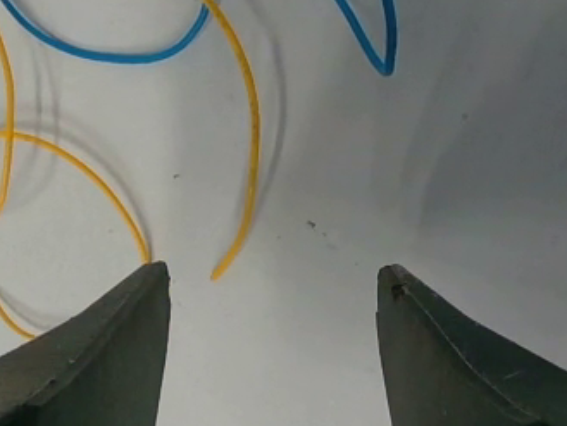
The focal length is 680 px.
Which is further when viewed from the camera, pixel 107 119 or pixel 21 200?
pixel 21 200

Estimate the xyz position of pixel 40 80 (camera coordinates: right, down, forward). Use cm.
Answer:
(-6.9, -3.7, 18.8)

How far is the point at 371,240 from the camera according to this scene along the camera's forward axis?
16.4 cm

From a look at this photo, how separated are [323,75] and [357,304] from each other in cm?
5.9

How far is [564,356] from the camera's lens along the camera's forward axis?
6.09 inches

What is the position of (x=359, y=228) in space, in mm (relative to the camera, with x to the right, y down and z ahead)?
(18, 4, 164)

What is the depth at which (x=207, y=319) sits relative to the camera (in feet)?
0.65

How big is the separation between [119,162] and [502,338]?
0.12 m

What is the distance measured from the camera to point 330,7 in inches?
5.76

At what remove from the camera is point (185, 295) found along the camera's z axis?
0.645ft

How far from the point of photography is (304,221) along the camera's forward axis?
17.0 cm

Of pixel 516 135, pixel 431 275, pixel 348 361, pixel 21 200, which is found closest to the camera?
pixel 516 135

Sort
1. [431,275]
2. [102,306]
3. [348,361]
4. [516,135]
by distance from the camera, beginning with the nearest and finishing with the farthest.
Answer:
1. [102,306]
2. [516,135]
3. [431,275]
4. [348,361]

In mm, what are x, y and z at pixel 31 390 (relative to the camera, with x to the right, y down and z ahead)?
(-30, 21, 80)

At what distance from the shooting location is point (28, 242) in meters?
0.22

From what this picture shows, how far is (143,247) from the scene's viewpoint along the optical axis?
195mm

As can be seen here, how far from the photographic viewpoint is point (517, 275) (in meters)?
0.15

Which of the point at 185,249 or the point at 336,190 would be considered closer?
the point at 336,190

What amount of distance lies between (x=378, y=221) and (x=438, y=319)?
0.06 metres

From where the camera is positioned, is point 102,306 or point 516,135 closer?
point 102,306

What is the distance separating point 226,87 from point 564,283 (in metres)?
0.09

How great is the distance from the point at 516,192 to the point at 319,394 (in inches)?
3.20
